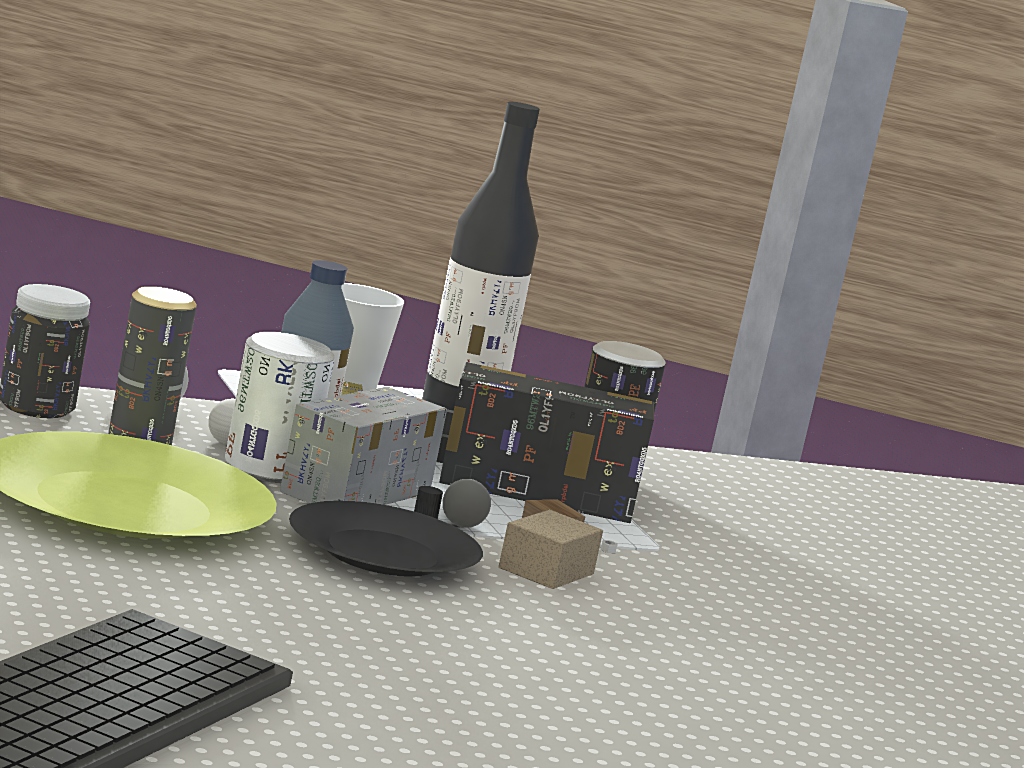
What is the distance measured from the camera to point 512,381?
2.269m

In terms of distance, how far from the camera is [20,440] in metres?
2.092

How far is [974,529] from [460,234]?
0.556m

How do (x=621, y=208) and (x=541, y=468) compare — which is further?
(x=621, y=208)

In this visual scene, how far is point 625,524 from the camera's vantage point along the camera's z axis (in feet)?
7.423

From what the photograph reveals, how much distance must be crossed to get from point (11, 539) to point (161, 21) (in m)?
3.958

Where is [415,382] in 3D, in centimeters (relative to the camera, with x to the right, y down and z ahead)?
(-18.6, -0.3, 509.4)

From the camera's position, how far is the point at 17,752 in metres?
1.534

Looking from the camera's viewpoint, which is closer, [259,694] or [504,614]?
[259,694]

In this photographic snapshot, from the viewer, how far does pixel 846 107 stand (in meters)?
3.827

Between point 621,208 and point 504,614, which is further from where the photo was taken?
point 621,208

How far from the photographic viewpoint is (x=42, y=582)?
1.854 metres

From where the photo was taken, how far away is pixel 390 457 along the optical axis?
216.2 cm

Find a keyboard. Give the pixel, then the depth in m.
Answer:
[122, 692], 1.653 m

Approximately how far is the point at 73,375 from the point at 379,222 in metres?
3.552

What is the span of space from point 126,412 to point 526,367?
127.62 inches

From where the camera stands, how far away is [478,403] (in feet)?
7.378

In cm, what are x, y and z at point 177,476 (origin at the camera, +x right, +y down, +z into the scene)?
(-26.8, 7.4, 211.8)
